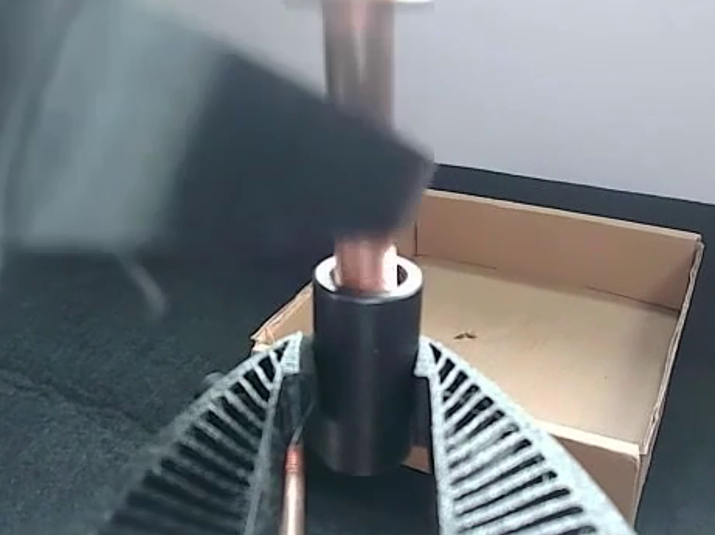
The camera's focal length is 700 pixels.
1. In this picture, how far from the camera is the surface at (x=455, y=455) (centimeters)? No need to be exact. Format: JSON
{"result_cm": 10}
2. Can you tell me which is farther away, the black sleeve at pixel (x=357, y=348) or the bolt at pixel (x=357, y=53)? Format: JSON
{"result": "black sleeve"}
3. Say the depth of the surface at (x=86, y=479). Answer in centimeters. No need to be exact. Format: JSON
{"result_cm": 31}
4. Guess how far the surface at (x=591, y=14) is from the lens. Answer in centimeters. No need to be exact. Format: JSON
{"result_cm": 42}
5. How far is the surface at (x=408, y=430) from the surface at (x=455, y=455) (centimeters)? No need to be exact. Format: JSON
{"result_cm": 3}
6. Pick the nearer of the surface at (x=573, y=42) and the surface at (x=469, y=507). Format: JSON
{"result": "surface at (x=469, y=507)"}
